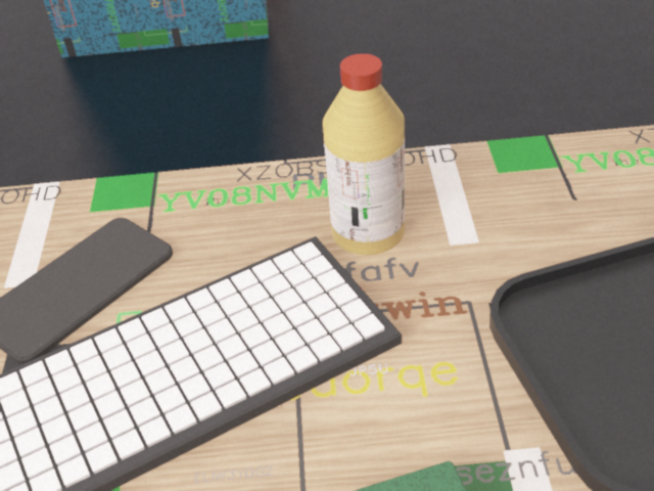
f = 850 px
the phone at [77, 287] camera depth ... 68.9 centimetres
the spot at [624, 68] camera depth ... 256.6 centimetres
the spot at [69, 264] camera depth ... 71.0 centimetres
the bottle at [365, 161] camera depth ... 63.9 centimetres
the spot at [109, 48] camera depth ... 282.0 centimetres
